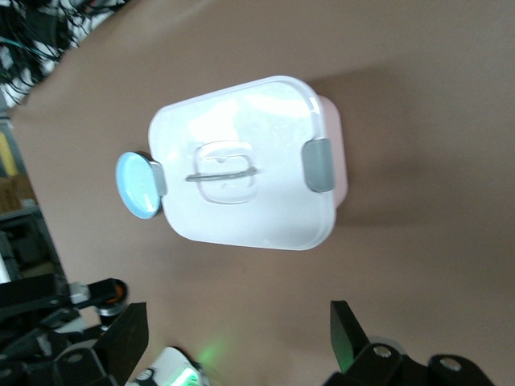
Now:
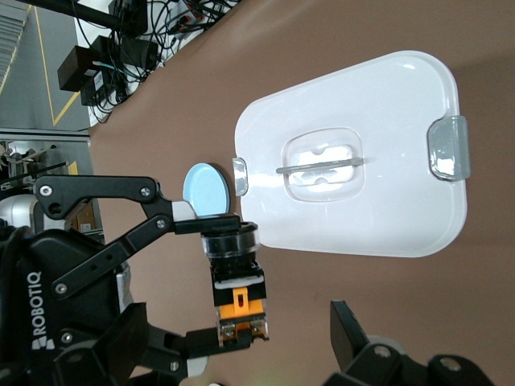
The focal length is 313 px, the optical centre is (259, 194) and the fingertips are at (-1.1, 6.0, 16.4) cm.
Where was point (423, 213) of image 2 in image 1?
[302, 217]
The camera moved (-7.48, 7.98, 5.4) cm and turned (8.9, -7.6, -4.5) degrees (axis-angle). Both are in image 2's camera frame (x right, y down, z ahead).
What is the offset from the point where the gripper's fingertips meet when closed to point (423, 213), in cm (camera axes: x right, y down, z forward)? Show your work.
Match in image 1: (302, 217)
Lens distortion: small
With the camera's turn undone = (302, 217) rotated by (-8.9, 7.6, 4.5) degrees = (343, 273)
Parallax in x = 343 - 423 = -80 px
Pixels from centre = 343 - 259 = 84 px
Depth = (focal length * move right - pixels from centre * move ahead) / parallax = (313 * (-7.48) - 84 * 5.4) / (-80) = (-2341.24 - 453.6) / (-80) = -2794.84 / (-80) = 34.9 cm
Right of the camera ~ 18.5 cm
Down from the camera ~ 2.2 cm
From the fingertips = (right, down, depth) - fingertips = (18.5, 2.2, 34.9) - (-1.1, 6.0, 16.4) = (19.6, -3.8, 18.5) cm
Between the fingers? no
